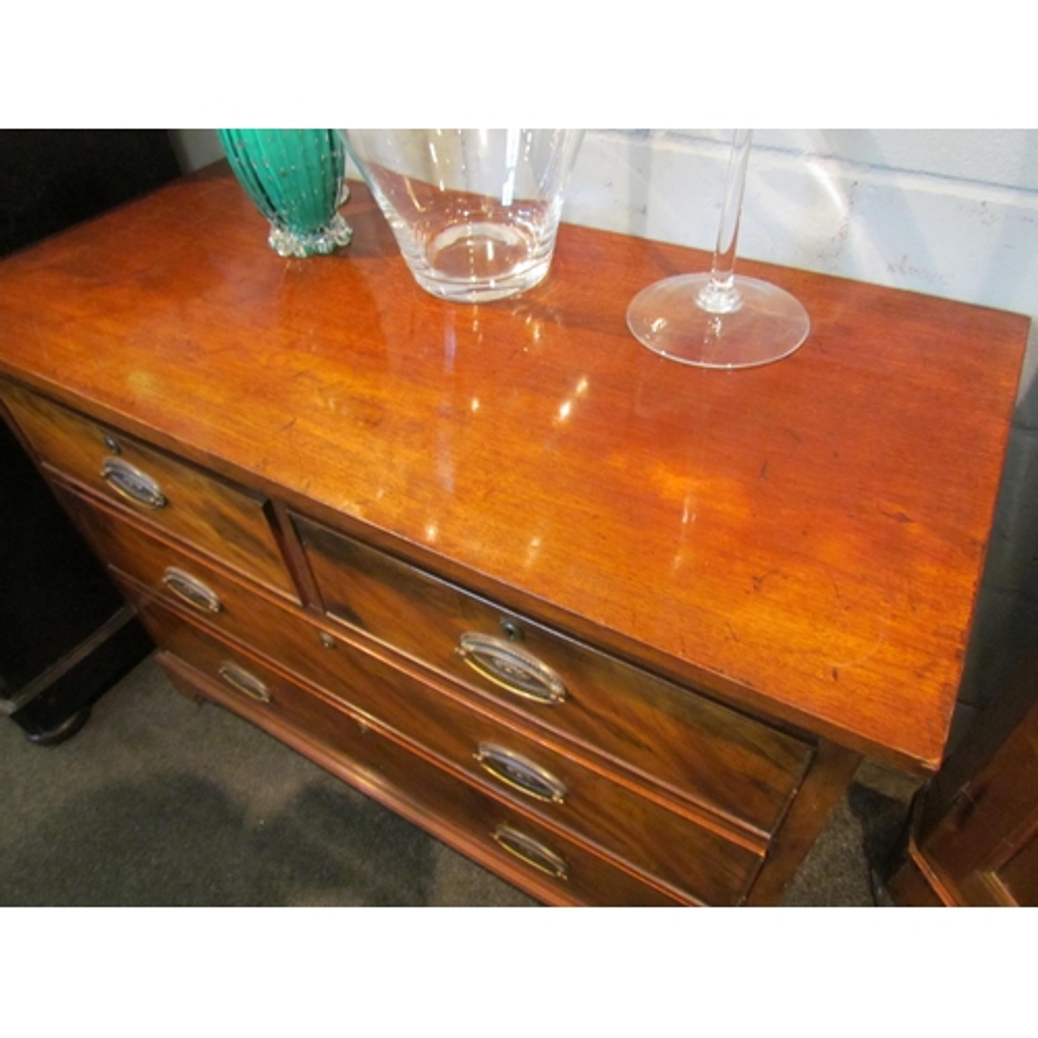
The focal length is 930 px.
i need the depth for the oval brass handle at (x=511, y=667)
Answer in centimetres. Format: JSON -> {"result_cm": 73.6}
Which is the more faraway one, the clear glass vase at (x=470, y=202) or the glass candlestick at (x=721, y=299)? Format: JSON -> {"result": "clear glass vase"}
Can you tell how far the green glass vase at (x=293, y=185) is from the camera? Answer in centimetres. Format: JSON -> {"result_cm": 89.3}
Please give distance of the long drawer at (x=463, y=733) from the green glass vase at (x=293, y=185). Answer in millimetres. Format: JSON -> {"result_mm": 547}
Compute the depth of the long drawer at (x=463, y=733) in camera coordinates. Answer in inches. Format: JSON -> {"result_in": 34.6}
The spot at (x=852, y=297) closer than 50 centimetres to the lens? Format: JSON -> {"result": false}
